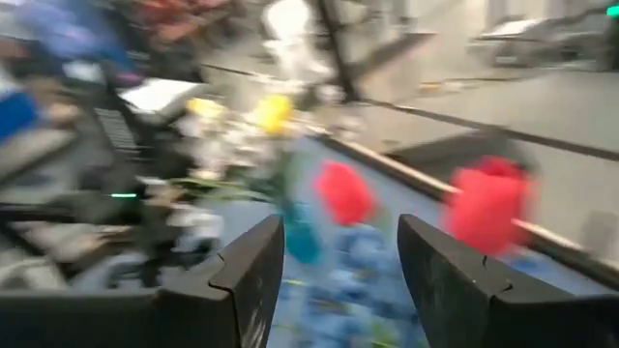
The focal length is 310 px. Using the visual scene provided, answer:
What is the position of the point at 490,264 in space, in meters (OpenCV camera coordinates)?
(0.039, 0.020, 0.069)

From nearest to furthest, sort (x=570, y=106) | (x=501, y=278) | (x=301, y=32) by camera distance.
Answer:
1. (x=501, y=278)
2. (x=570, y=106)
3. (x=301, y=32)

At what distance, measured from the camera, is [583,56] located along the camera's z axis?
2.247 meters

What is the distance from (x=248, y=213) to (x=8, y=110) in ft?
7.188

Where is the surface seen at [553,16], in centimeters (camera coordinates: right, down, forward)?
(201.0, -133.4, 259.9)

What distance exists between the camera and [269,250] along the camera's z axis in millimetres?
79

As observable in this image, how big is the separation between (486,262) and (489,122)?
7.621 feet

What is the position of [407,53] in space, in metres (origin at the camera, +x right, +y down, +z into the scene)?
(1.036, -1.360, 3.475)

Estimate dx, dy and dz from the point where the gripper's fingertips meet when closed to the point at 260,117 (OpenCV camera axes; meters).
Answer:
(-0.073, -0.085, 0.253)

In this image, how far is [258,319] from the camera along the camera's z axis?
2.90 inches

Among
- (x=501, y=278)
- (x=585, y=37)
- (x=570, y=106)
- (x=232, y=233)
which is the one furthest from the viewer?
(x=585, y=37)

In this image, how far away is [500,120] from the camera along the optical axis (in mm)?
2047

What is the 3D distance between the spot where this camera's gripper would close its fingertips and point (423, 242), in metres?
0.031

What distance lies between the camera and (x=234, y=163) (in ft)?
1.197

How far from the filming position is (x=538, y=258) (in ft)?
1.427

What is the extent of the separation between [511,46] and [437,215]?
2.836m

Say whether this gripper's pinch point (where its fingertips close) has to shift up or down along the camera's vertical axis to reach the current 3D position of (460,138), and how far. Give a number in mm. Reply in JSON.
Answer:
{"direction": "up", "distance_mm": 150}

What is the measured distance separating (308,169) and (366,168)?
15.6 cm

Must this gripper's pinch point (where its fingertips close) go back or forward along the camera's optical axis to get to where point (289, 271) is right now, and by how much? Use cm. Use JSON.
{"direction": "forward", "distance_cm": 45.4}

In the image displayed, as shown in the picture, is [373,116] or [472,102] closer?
[472,102]

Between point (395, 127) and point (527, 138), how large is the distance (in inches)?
34.60

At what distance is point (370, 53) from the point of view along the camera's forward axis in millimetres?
3732

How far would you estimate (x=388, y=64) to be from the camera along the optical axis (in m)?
3.444

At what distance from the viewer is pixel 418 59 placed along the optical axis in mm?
3261

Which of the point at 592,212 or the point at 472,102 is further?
the point at 472,102

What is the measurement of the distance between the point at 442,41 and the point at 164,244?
3683mm
